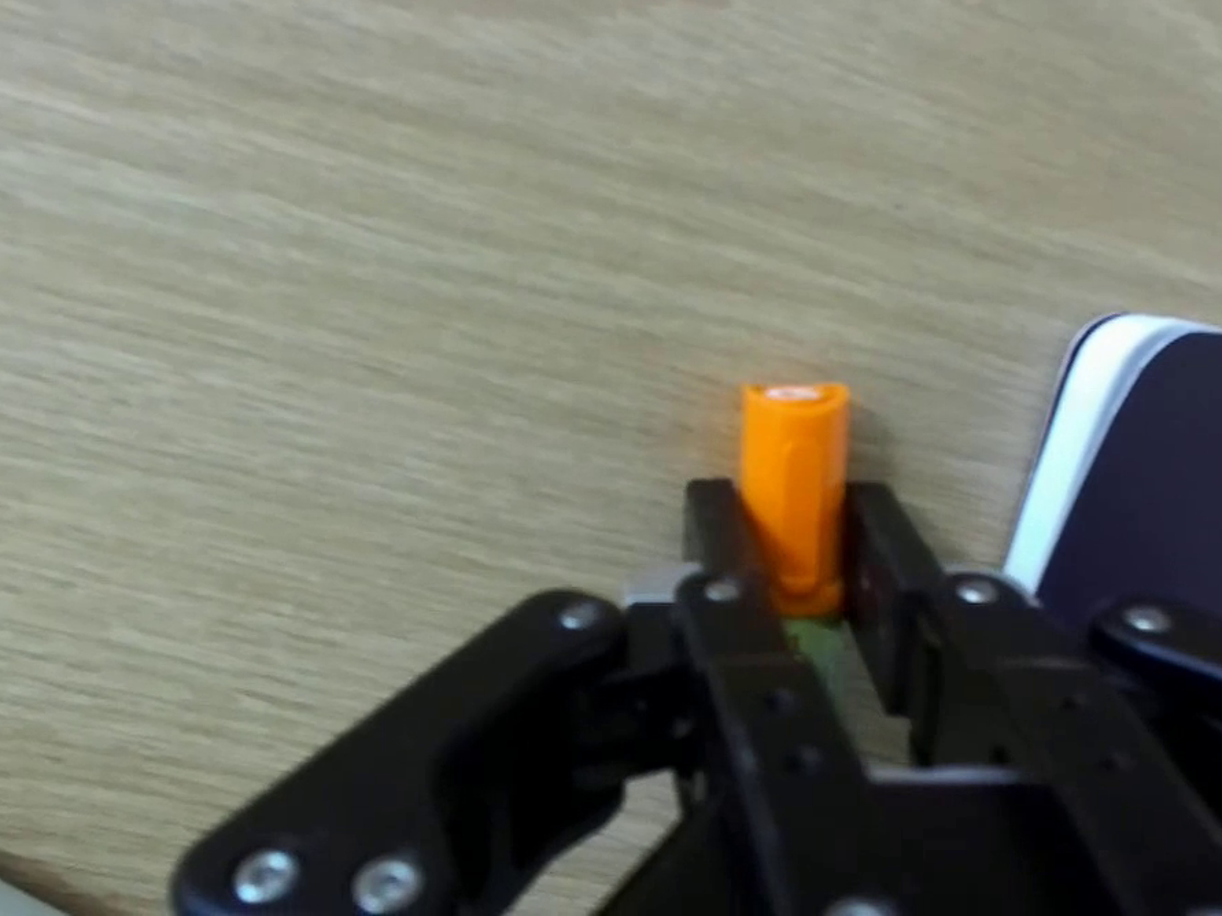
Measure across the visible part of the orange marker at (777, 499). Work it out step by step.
Physical span ≈ 1.6 cm
Edges: (741, 498), (841, 502)
Span in the image = sqrt((841 - 741)^2 + (502 - 498)^2) = 100 px
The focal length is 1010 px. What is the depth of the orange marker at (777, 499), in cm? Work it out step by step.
Depth = focal length * physical span / span in the image = 1010 * 1.6 / 100 = 16.2 cm
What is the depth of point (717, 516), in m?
0.15
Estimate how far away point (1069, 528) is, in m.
0.17
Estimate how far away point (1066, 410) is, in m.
0.17
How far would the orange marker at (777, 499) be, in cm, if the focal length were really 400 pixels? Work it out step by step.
Depth = focal length * physical span / span in the image = 400 * 1.6 / 100 = 6.4 cm
